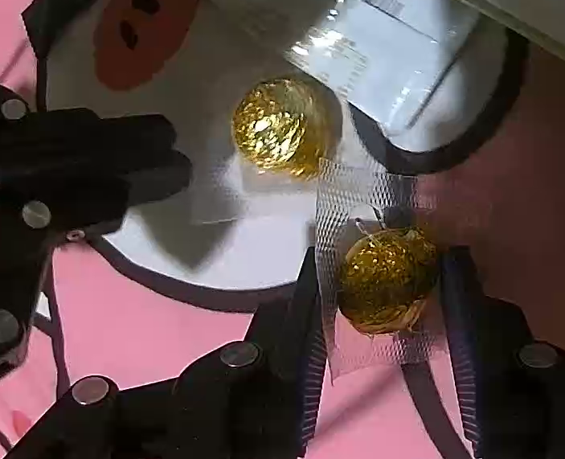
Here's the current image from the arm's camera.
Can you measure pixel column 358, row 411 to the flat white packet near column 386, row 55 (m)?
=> 0.107 metres
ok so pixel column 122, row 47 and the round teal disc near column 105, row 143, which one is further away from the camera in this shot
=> I don't see any round teal disc in this image.
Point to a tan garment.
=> I can't spot any tan garment.
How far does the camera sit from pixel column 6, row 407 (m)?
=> 0.240 metres
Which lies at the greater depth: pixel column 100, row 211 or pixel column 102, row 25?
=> pixel column 102, row 25
